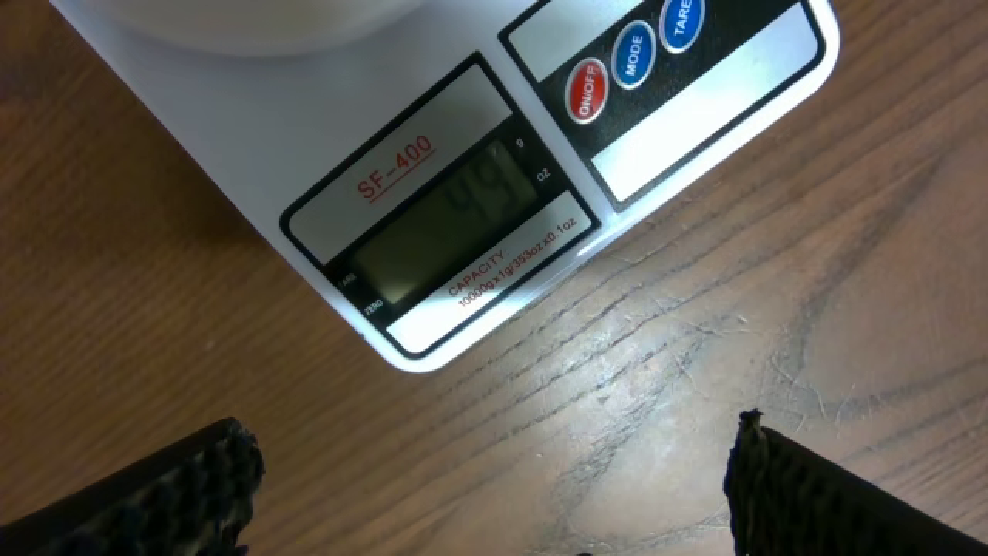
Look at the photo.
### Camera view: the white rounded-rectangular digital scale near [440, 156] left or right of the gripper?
Left

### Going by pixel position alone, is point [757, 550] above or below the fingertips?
Below

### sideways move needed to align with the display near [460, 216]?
0.9 cm to the left

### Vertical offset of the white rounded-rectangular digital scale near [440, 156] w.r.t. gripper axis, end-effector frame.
4.3 cm up

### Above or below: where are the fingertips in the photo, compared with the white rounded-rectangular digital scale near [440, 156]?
Below

